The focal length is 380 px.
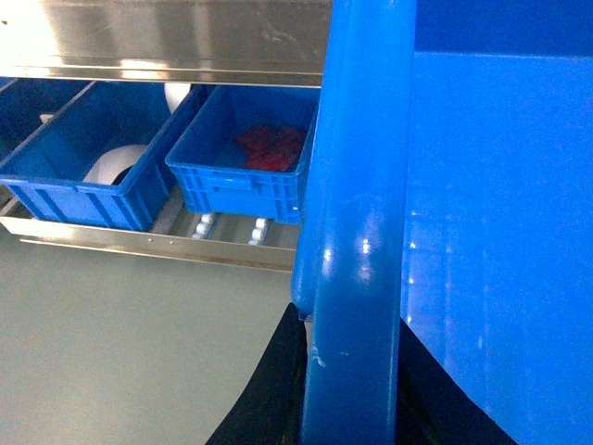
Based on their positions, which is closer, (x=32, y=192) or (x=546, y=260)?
(x=546, y=260)

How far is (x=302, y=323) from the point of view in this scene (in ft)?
0.28

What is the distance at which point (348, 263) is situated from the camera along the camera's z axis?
68 mm

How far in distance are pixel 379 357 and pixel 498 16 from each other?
248mm

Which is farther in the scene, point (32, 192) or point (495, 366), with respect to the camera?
point (32, 192)

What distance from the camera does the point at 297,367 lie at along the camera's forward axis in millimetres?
74

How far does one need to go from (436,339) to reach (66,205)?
0.90 metres

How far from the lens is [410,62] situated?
0.08m

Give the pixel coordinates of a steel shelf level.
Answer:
[168,38]

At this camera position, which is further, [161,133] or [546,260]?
[161,133]

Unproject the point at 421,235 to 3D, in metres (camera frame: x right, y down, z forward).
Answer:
(0.071, 0.002, 0.230)

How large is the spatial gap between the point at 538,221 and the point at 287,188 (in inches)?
23.81

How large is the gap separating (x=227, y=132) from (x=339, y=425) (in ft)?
3.45

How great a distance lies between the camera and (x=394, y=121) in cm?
7.3

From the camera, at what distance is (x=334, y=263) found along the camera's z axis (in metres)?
0.07

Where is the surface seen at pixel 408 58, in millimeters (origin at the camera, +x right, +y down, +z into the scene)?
(21, -36, 78)

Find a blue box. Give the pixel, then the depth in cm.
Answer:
[246,177], 79.6 cm

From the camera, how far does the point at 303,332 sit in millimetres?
83

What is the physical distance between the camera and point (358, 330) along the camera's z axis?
6.5 cm
